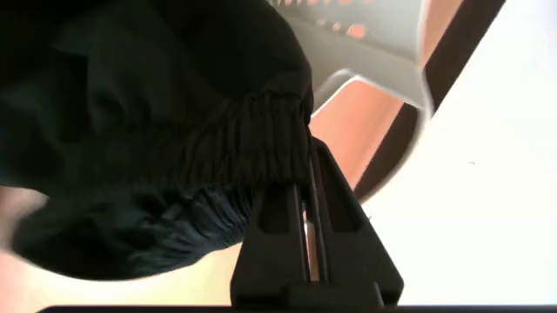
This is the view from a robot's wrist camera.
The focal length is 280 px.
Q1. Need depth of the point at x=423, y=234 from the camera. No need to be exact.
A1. It's roughly 48 cm from the lens.

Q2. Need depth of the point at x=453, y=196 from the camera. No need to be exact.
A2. It's roughly 46 cm from the lens.

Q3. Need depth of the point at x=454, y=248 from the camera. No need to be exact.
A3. It's roughly 44 cm from the lens.

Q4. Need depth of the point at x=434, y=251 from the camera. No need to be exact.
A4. It's roughly 46 cm from the lens.

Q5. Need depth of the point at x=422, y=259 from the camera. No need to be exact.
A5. It's roughly 48 cm from the lens.

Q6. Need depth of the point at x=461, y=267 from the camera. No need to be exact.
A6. It's roughly 43 cm from the lens.

